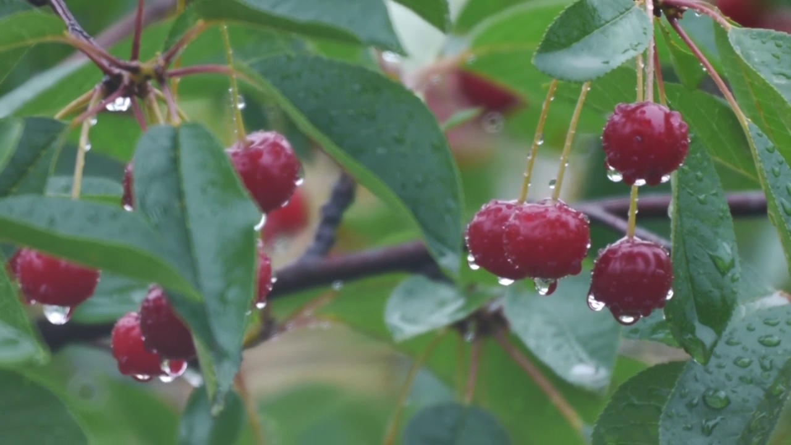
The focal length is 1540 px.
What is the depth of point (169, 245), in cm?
26.9
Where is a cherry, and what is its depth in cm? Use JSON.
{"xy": [547, 241], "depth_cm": 31.9}
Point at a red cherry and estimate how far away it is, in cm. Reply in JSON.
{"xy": [646, 143], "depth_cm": 30.4}
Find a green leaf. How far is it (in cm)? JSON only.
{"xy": [203, 235], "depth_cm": 27.1}
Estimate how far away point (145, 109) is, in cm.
31.7
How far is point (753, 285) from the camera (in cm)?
34.1
